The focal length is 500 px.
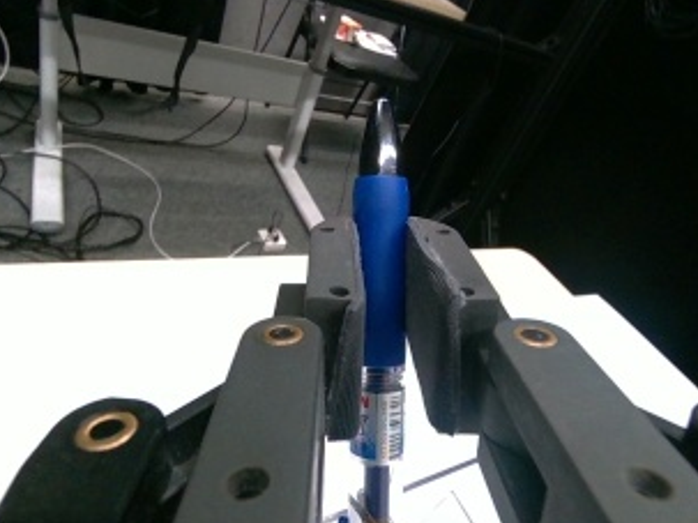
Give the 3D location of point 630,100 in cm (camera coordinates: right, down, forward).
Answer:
(62.4, -35.8, 110.2)

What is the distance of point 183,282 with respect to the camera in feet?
1.184

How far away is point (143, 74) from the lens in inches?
55.75

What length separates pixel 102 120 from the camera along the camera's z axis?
1628 millimetres

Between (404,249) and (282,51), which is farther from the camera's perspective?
(282,51)

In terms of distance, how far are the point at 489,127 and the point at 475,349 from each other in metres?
1.297

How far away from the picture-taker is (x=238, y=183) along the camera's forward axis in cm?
164.6

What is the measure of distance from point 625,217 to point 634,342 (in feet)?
2.434

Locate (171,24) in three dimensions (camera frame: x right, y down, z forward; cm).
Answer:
(-54.6, -73.1, 152.6)

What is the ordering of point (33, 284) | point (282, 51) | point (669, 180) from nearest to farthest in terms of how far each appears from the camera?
point (33, 284)
point (669, 180)
point (282, 51)

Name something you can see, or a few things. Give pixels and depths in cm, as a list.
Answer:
- blue pen (381,268): 10.5 cm

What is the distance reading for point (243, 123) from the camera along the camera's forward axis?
199.0 cm

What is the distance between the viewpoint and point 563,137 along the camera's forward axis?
4.078 ft

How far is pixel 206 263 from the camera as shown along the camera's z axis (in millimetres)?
384

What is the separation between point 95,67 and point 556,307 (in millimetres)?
1382

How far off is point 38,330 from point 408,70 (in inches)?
70.21

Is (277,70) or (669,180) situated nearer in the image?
(669,180)

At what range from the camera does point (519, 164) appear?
1.292 metres
